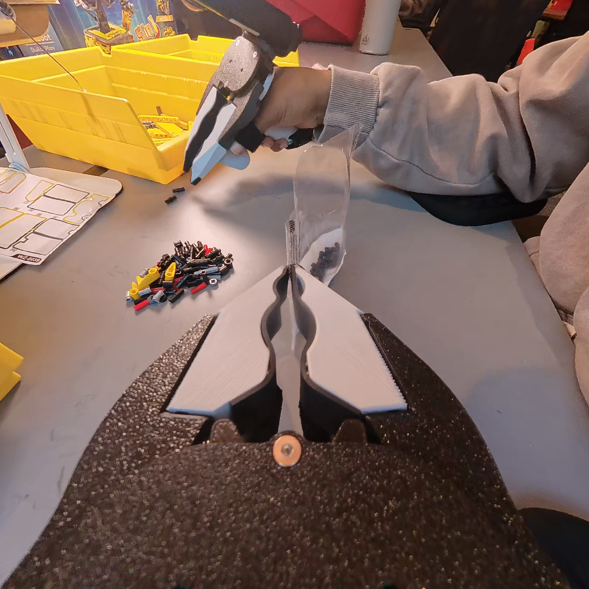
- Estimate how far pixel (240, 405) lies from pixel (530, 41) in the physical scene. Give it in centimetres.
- My estimate is 271.5 centimetres.
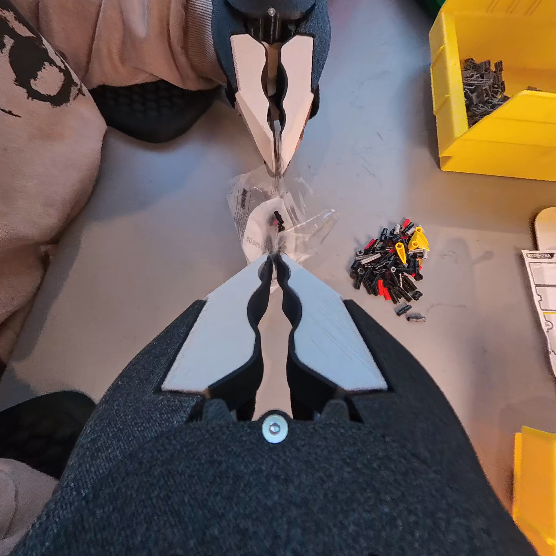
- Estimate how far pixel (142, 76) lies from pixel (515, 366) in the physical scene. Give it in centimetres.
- My estimate is 51.3 centimetres.
